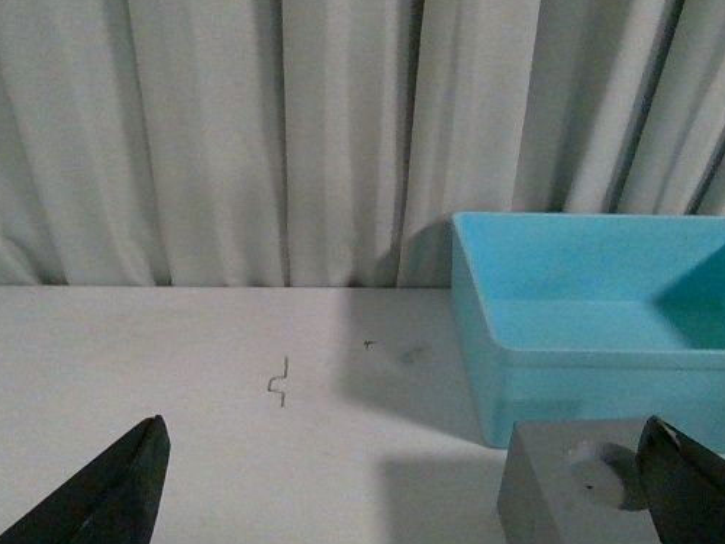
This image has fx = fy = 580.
Input: which is nearer, point [89, 531] or the box at [630, 322]
Output: point [89, 531]
Input: Based on this photo, what's the distance between point [12, 482] and point [222, 109]? Give it in mm. Leave out the unit.
Output: 360
